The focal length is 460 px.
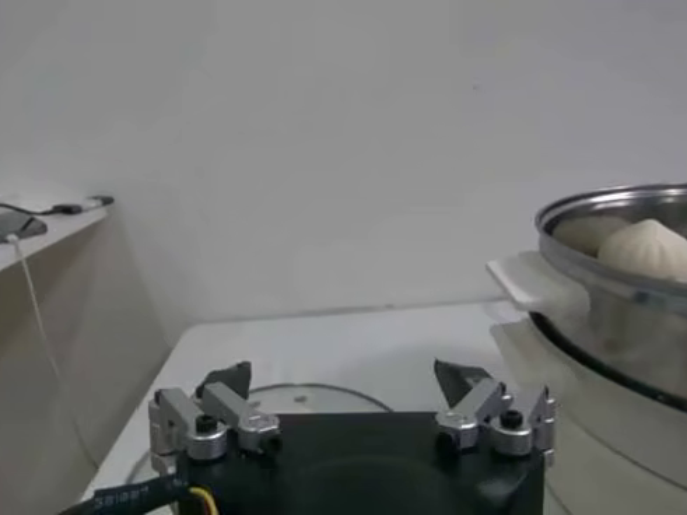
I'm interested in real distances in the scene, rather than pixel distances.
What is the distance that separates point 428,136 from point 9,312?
74.9 centimetres

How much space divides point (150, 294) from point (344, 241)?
0.335 metres

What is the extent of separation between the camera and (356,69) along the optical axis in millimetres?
642

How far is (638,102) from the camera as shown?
2.176 ft

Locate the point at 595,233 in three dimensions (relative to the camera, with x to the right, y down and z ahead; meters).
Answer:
(0.241, -0.023, 0.451)

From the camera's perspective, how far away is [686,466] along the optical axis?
0.273m

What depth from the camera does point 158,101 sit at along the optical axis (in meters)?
0.652

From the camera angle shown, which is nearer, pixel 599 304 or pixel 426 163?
pixel 599 304

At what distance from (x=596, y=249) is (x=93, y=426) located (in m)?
0.864

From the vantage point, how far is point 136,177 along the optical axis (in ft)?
2.249

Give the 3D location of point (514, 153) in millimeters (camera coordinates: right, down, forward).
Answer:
(247, -151, 682)

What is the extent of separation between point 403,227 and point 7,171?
2.031ft

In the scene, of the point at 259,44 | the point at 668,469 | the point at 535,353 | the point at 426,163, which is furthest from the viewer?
the point at 426,163

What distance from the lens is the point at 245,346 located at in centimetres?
66.6

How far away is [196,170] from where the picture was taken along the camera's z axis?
0.683 metres

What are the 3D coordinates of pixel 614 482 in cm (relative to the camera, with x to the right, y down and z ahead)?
(18.1, 15.0, 31.3)

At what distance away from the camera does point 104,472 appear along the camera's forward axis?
0.444 meters

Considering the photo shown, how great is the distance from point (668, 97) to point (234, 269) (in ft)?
2.226

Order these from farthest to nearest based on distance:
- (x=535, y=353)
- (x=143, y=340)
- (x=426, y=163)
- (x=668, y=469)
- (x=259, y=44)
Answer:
(x=143, y=340) > (x=426, y=163) > (x=259, y=44) > (x=535, y=353) > (x=668, y=469)

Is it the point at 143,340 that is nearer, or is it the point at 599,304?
the point at 599,304

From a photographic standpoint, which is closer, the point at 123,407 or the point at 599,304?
the point at 599,304

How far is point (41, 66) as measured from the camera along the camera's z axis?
2.083ft

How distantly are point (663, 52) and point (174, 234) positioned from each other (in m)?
0.746
